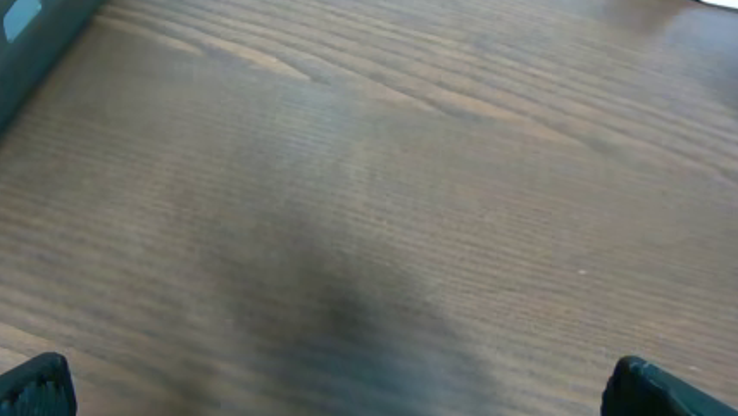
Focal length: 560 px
Question: Looking at this photo, is the spot at (x=502, y=226) farther from the camera than the spot at (x=131, y=384)? True or false?
Answer: True.

Question: Give me the depth of the spot at (x=511, y=25). Measure in inches. Roughly is fine. Just the number.
Answer: 14

Question: Of the spot at (x=123, y=332) and the spot at (x=583, y=313), which sits deeper in the scene?
Answer: spot at (x=583, y=313)

Question: What's the camera's distance to the spot at (x=657, y=247)? Measure in inches. Roughly is fine. Just the number.
Answer: 11

Question: Depth to the spot at (x=545, y=230), please. Measure in inches. Roughly is fine. Just the number.
Answer: 11

Question: If you stretched a string from the spot at (x=511, y=25) straight to the spot at (x=131, y=384), how long would it be? Measure in inches. Roughly is fine. Just the number.
Answer: 12

Question: Distance between the spot at (x=123, y=332) and the spot at (x=502, y=226) please
Measure in inches. Roughly is fine. Just the number.
Answer: 7

